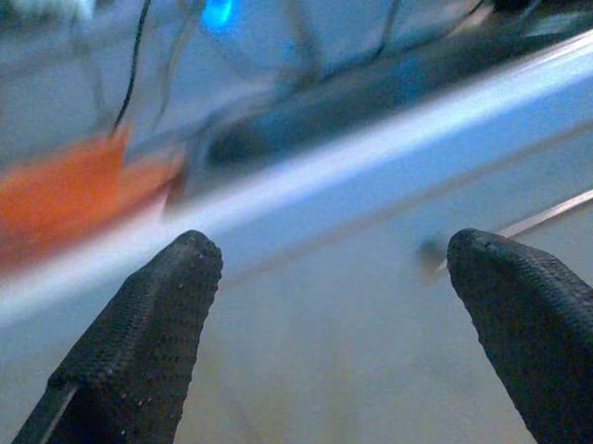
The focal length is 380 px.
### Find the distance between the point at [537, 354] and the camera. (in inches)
approx. 2.7 in

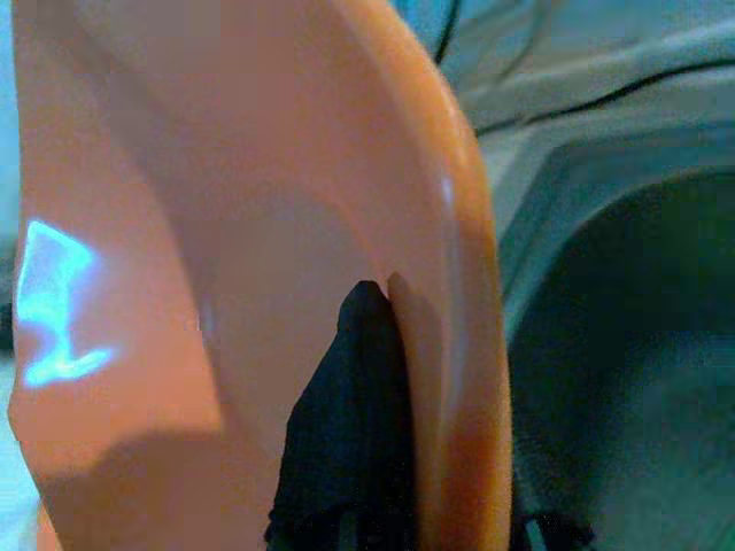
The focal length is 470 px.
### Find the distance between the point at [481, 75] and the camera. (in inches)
approx. 16.0 in

